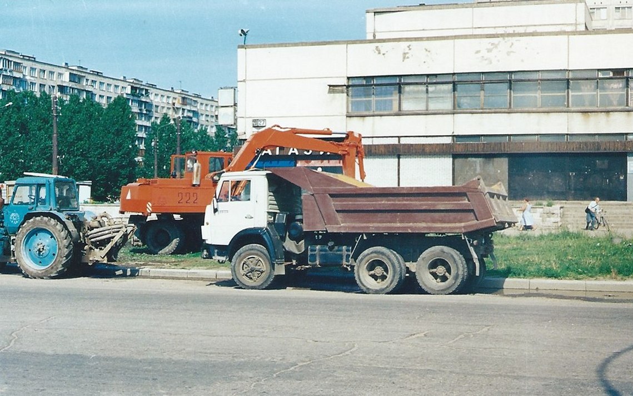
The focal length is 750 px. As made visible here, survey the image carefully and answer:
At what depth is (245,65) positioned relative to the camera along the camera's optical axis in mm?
42062

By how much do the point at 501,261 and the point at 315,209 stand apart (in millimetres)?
5473

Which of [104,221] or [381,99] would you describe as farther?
[381,99]

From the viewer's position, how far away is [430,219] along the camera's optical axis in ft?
45.7

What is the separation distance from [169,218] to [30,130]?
46.6m

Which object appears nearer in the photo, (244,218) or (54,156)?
(244,218)

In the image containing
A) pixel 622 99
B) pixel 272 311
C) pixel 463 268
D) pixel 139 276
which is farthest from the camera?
pixel 622 99

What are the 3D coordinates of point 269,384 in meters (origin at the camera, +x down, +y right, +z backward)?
(1.73, -0.44, -7.00)

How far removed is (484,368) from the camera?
24.7 feet

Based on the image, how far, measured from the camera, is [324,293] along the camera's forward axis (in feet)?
46.8

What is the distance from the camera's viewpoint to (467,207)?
1371 cm

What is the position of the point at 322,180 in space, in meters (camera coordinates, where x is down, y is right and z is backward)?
(-0.34, 0.12, -14.62)

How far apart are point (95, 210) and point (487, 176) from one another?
787 inches

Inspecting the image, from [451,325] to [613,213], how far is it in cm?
2697

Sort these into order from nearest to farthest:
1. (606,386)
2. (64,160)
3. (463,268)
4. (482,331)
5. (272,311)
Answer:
(606,386) → (482,331) → (272,311) → (463,268) → (64,160)

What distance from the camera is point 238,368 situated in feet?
25.0

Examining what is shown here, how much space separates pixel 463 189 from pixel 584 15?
34832 mm

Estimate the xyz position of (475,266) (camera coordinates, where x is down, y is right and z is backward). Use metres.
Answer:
(1.28, 2.96, -14.04)

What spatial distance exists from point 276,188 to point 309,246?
4.62ft

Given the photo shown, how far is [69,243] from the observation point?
55.0 feet

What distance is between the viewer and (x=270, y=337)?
927 cm

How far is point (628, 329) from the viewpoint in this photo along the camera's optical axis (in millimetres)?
9797

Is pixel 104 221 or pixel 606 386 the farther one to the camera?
pixel 104 221
